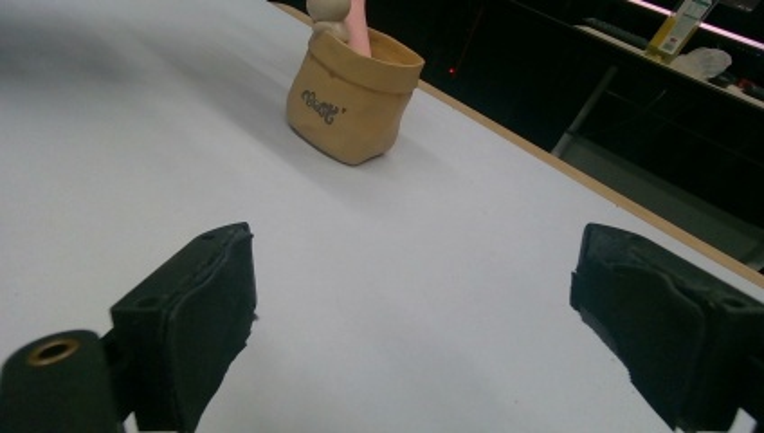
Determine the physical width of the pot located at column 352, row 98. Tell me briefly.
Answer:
Somewhere near 77 mm.
